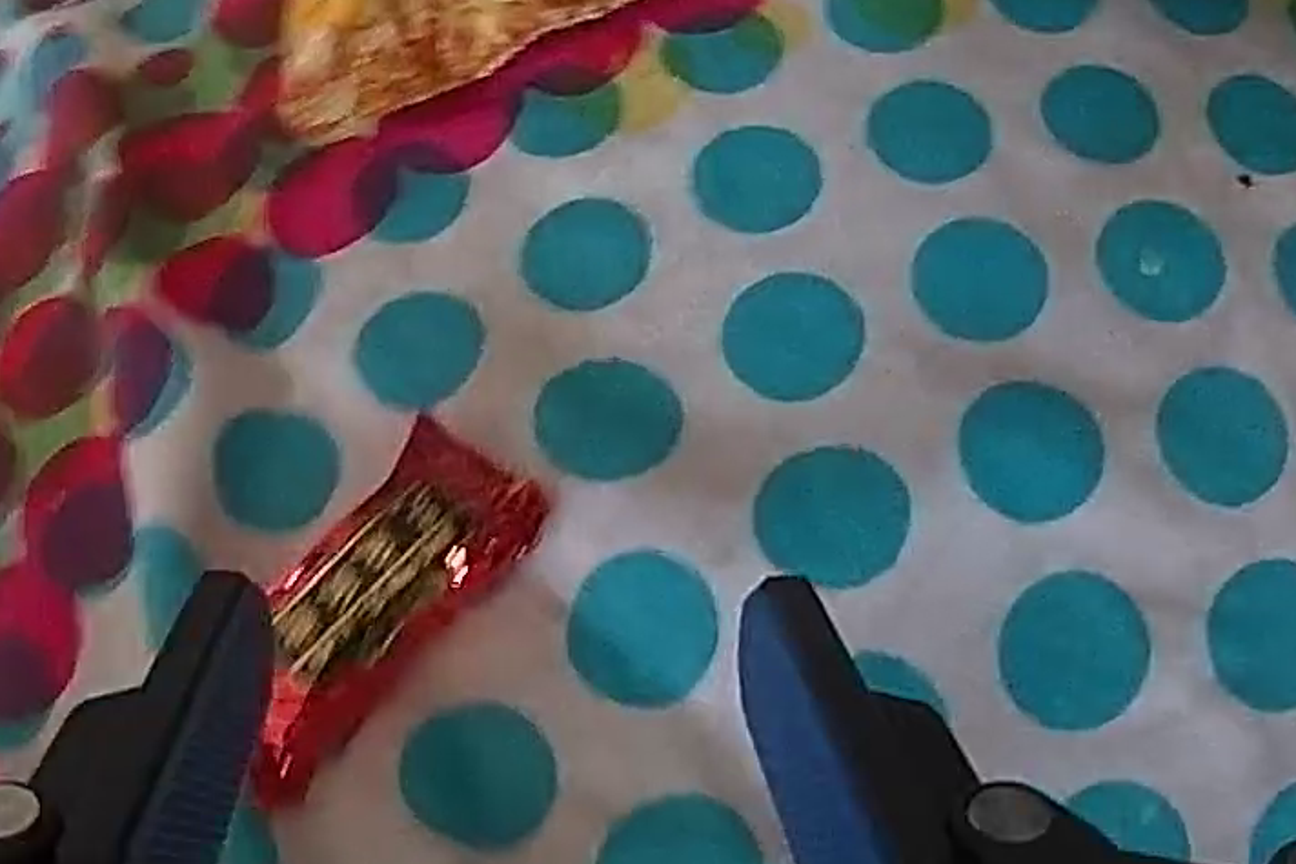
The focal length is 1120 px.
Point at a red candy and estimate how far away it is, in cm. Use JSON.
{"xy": [403, 586], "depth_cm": 16.2}
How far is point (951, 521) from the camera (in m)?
0.161
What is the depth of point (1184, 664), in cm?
13.9
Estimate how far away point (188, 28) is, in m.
0.268
